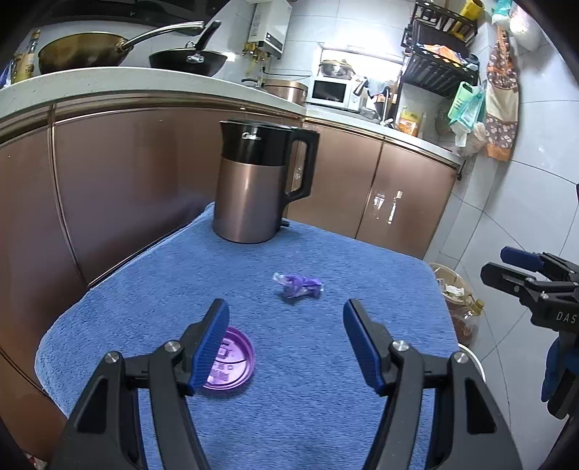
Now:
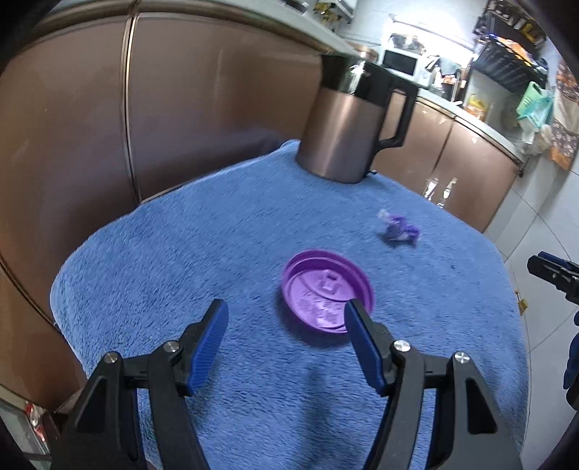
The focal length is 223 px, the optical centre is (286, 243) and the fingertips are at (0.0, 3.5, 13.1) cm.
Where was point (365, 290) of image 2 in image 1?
[250, 353]
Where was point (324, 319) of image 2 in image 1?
[218, 378]
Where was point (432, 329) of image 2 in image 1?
[326, 375]
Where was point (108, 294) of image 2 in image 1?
[74, 367]
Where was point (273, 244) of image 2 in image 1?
[181, 320]
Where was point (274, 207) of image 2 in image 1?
[186, 284]
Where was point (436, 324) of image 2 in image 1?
[331, 370]
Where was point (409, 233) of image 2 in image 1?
[308, 288]
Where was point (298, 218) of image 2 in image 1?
[204, 292]
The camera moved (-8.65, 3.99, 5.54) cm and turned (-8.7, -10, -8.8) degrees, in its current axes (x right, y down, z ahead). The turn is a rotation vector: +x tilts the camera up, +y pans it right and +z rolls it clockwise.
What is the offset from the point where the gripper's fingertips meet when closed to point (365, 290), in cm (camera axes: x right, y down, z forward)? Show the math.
Match in image 1: (250, 353)
Lens distortion: too large to triangulate
Estimated depth: about 19.1 cm
Right of the camera: about 7.2 cm
Down from the camera: about 4.3 cm
Offset = (right, down, depth) - fingertips = (7.2, 4.3, 19.1) - (0.0, 3.5, 13.1) = (7.2, 0.8, 6.0) cm
Between the fingers? no
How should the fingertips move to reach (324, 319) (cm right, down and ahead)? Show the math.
Match in image 1: (218, 378)
Lens distortion: too large to triangulate
Estimated depth: about 17.5 cm
Right of the camera: about 3.1 cm
Down from the camera: about 6.2 cm
Offset = (right, down, depth) - fingertips = (3.1, 6.2, 17.5) - (0.0, 3.5, 13.1) = (3.1, 2.7, 4.4) cm
Between the fingers? no
